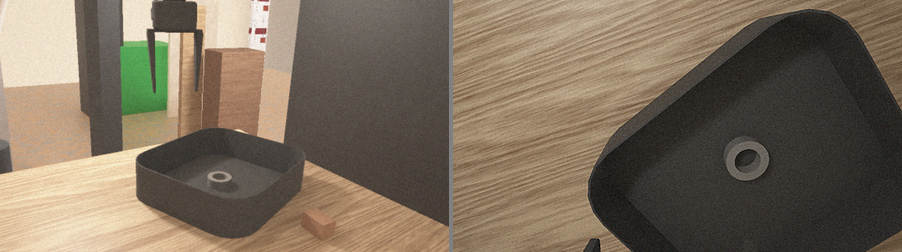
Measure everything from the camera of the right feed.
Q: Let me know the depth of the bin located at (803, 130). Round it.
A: 14 inches
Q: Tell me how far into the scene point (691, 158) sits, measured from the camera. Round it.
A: 14 inches
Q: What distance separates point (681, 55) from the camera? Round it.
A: 13 inches
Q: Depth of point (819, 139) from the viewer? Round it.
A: 14 inches
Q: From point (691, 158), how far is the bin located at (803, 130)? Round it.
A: 6 inches
